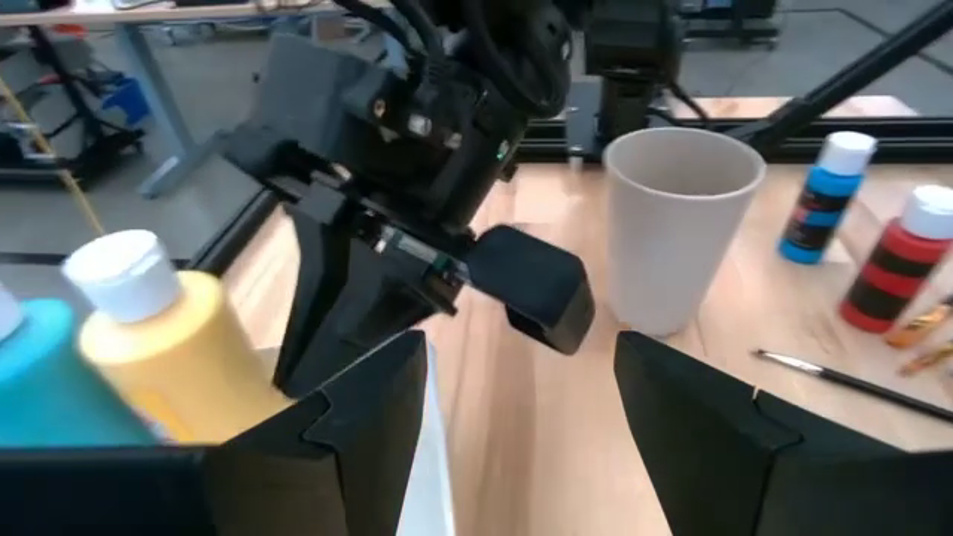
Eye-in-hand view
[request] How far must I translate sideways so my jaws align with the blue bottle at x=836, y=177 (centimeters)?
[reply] 24.1 to the right
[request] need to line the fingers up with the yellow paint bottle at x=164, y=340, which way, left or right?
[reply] left
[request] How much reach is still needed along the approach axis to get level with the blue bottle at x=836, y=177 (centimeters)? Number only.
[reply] 24.6
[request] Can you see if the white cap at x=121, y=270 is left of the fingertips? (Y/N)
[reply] Y
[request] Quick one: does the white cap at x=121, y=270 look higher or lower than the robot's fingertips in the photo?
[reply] higher
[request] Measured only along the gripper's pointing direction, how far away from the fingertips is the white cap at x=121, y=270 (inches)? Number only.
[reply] 2.1
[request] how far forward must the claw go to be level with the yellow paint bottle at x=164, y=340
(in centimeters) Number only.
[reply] 5.3
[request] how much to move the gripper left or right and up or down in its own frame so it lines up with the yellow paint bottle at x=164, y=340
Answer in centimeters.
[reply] 12.2 to the left; 2.5 down
